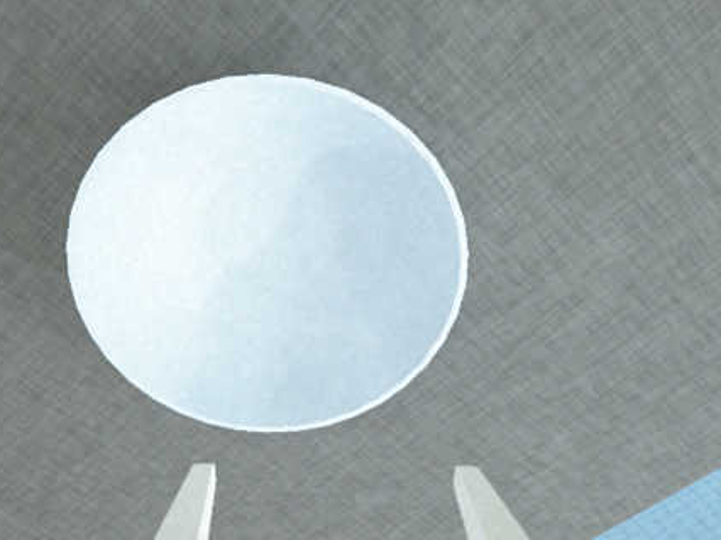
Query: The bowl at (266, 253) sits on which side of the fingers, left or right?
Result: left
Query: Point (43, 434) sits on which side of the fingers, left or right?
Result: left
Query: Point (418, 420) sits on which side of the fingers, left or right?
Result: right
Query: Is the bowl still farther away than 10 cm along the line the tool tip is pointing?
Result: Yes
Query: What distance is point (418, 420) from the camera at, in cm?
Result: 35.3
